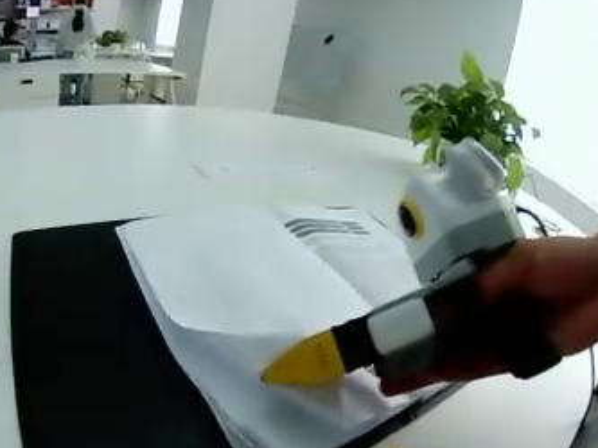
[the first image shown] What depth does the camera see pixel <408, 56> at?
9.0 feet
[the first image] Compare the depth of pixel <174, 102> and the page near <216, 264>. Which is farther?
pixel <174, 102>
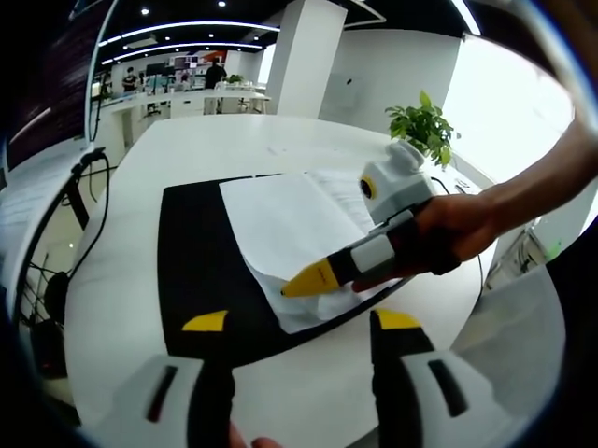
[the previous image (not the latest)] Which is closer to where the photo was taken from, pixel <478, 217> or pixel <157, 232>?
pixel <478, 217>
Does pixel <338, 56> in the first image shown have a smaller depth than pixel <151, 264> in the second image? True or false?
false
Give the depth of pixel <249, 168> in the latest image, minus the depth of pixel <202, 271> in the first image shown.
0.3 feet
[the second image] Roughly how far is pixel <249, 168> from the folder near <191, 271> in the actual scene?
0.9 feet
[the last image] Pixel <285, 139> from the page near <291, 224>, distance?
1.5 feet
